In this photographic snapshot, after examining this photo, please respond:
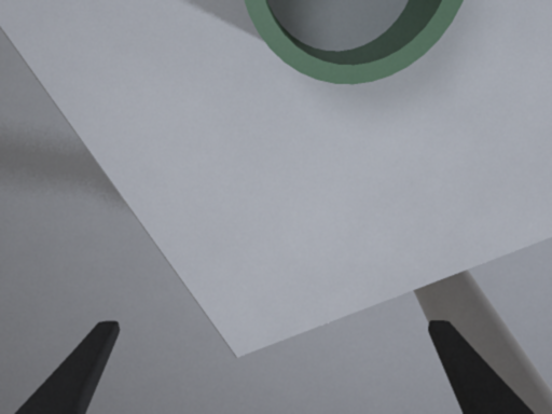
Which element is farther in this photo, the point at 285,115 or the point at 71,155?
the point at 71,155

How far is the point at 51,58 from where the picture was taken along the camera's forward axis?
0.23m

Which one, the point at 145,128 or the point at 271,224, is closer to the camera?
the point at 145,128

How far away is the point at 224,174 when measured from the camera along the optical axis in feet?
0.86

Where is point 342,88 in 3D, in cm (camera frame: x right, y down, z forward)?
(3.6, -6.4, 24.2)

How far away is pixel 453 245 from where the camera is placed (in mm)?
286

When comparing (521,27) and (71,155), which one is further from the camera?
(71,155)

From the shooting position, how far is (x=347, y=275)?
296 millimetres

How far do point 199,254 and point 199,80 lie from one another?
0.11 metres

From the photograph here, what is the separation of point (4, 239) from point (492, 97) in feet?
3.79

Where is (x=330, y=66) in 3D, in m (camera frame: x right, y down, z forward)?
(0.023, -0.060, 0.191)

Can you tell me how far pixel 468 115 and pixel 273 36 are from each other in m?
0.13

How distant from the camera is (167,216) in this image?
27.6cm

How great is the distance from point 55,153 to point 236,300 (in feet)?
2.78

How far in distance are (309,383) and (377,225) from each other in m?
1.14

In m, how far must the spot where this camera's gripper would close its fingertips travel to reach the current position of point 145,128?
0.17

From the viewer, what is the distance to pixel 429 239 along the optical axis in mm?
284

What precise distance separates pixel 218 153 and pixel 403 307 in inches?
41.02

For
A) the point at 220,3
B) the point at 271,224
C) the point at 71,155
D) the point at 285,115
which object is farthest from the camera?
the point at 71,155

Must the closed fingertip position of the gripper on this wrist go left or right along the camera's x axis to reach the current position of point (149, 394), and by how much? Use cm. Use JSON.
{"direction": "left", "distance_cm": 37.5}

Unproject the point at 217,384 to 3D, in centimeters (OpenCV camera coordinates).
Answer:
(-17.2, 51.9, 130.4)

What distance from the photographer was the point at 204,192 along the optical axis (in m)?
0.27

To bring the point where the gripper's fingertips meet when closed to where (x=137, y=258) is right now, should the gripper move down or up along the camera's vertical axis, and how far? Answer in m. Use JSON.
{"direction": "down", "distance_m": 0.095}

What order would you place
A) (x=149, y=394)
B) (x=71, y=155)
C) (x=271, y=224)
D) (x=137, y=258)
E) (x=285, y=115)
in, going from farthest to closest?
(x=149, y=394) → (x=137, y=258) → (x=71, y=155) → (x=271, y=224) → (x=285, y=115)

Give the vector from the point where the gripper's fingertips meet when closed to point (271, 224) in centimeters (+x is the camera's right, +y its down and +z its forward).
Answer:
(-0.3, -2.1, 15.8)

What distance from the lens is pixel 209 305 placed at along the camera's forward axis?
30.6cm

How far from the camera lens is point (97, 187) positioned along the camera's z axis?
102.6cm
